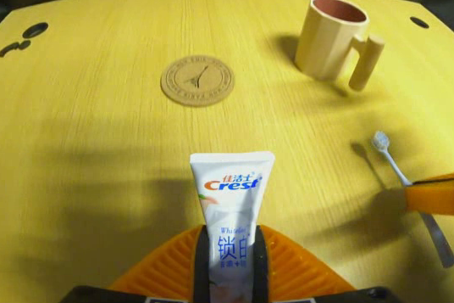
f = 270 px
- Is the measured width of the round coaster seen at (196, 81) below 210 mm? Yes or no?
= Yes.
- For the beige cup seen at (329, 40) to reach the location of the round coaster seen at (196, 81), what distances along the camera's left/right, up/down and forward/back are needed? I need it in mm. A rough figure will do. Use signs: + is left and down and forward.
= (154, 52, 26)
- Would a person carrying the beige cup over to the toothpaste tube have to move it toward the right or the left side of the photo?
= left
- Picture-wise, does getting the round coaster seen at (196, 81) to the toothpaste tube require moving it down or up?
= down
